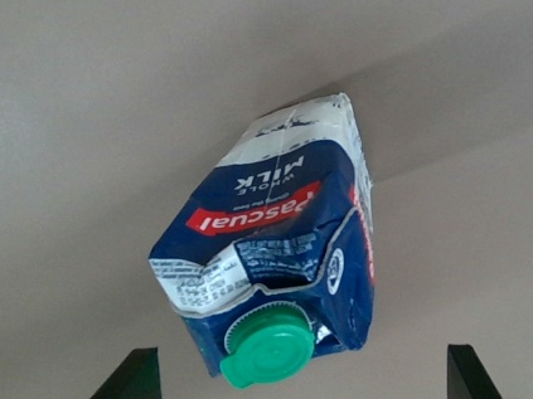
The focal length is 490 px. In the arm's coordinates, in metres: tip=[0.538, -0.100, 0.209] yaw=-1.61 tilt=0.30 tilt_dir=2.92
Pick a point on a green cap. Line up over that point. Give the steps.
Green cap: at (272, 341)
Going straight down, the gripper lands at: (309, 313)
Gap right in the picture ≈ -0.013 m
Gap up in the picture ≈ -0.009 m
Picture right, in the arm's axes = (cos(yaw), sin(yaw)) = (cos(-1.61), sin(-1.61)) = (-0.039, -0.999)
Picture up, in the arm's axes = (-sin(yaw), cos(yaw)) = (0.999, -0.039)
Move = gap right × picture right + gap up × picture up = -0.013 × (-0.039, -0.999) + (-0.009) × (0.999, -0.039) = (-0.008, 0.013) m
Target = tip + move = (0.538, -0.100) + (-0.008, 0.013) = (0.530, -0.087) m
Length of the move = √((-0.008)² + 0.013²) = 0.015 m
Lined up before the move (within 0.02 m)? 0.015 < 0.02, so yes
